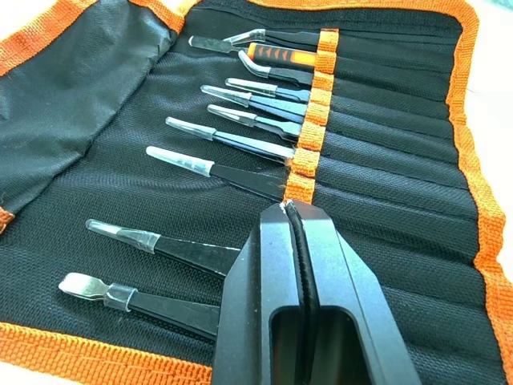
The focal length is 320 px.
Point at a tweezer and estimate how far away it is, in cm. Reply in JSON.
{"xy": [292, 111], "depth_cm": 14.5}
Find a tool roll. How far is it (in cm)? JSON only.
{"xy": [385, 160], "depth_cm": 13.0}
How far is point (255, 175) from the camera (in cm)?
12.1
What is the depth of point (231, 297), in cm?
6.1
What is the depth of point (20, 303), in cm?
9.1
